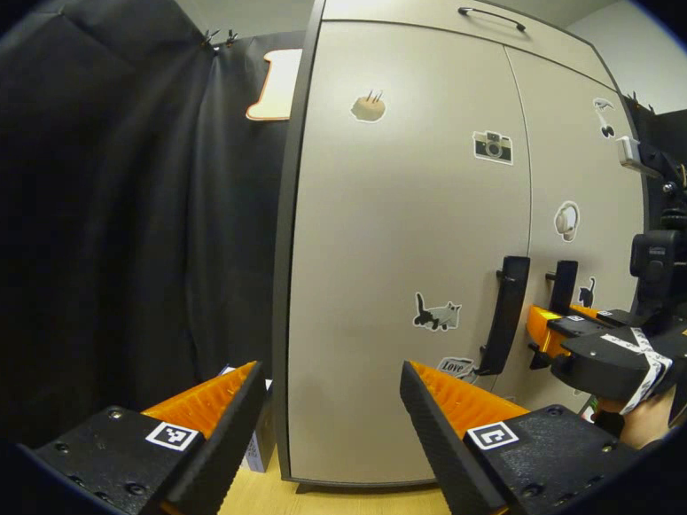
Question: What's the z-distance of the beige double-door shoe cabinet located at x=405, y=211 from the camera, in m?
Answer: 0.259 meters.

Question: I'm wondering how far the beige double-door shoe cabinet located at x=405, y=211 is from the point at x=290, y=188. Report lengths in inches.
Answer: 4.4 inches.

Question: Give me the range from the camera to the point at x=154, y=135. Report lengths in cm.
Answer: 50.1 centimeters.

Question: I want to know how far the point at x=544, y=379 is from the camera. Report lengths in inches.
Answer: 10.6 inches.

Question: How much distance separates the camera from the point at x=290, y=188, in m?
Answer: 0.253 meters.

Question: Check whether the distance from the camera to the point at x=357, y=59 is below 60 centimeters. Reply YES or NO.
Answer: YES.

